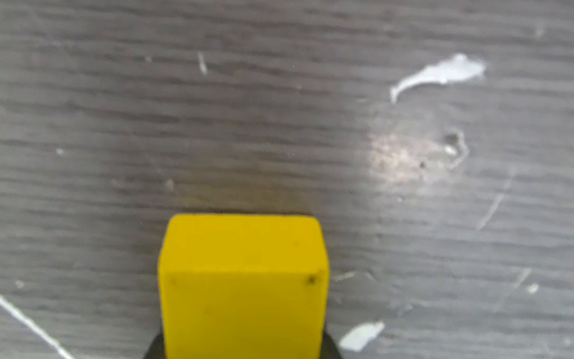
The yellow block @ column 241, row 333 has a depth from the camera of 75mm.
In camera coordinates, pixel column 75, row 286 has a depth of 86mm.
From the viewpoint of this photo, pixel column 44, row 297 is 87mm away.
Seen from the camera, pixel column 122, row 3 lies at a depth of 59mm.
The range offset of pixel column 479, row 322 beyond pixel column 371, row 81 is 30mm.
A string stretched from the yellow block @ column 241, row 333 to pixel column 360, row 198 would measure 34mm.
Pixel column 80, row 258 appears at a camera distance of 83mm.
